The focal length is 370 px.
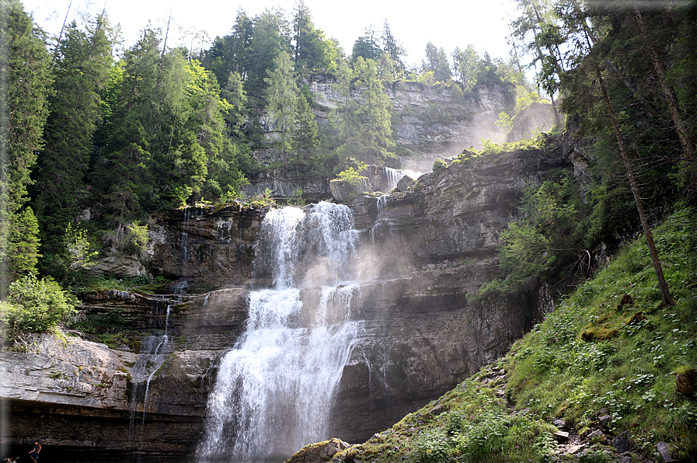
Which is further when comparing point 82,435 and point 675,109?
point 82,435

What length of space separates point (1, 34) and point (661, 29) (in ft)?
89.2

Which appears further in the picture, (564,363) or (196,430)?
(196,430)

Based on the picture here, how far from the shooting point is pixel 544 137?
71.7ft

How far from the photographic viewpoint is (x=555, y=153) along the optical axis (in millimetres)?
20984

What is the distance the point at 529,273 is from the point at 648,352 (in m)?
8.46

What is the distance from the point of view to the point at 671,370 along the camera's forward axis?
589 centimetres

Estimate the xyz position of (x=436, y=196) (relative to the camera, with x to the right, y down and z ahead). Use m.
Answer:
(5.51, -2.17, 23.44)

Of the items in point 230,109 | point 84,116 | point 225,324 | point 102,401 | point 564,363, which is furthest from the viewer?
point 230,109

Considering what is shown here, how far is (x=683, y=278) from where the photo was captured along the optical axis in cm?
804

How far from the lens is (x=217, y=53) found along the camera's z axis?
44.0 metres

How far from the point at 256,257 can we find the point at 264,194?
8.69 meters

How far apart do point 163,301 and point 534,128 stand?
101ft

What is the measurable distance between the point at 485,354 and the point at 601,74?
11024 mm

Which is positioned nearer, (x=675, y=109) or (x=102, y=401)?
(x=675, y=109)

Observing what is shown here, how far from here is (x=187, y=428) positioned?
16.3 m

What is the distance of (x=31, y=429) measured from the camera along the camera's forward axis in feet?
46.8

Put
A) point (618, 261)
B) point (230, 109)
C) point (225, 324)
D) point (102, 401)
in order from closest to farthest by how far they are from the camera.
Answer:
point (618, 261), point (102, 401), point (225, 324), point (230, 109)

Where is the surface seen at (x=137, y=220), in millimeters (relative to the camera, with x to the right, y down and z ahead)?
(-13435, -719, 23828)

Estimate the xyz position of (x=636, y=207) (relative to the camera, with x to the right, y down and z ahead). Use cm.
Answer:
(916, -76, 1190)

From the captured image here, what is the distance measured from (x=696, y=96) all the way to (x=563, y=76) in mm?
2954

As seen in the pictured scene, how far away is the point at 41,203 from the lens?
20375mm

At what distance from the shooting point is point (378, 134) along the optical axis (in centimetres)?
3678
